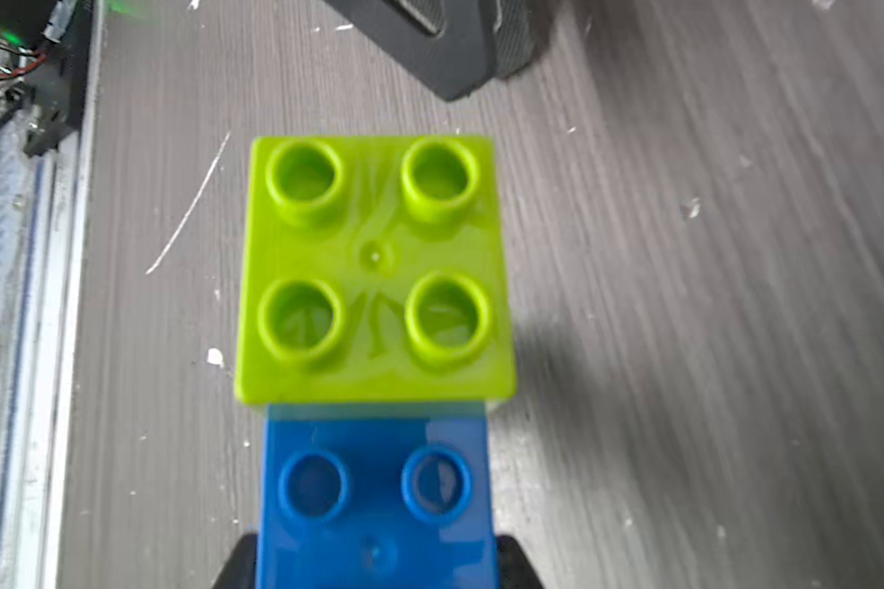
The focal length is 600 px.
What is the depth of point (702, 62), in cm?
15.5
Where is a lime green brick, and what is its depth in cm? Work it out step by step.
Location: (373, 306)
Edges: (374, 137), (375, 404)
Span in pixels = √((375 - 374)² + (404 - 137)²) = 267 px
True span ≈ 3.3 cm
Depth = focal length × true span / span in pixels = 600 × 3.3 / 267 = 7.4 cm
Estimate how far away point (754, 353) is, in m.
0.134
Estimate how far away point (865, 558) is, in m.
0.116
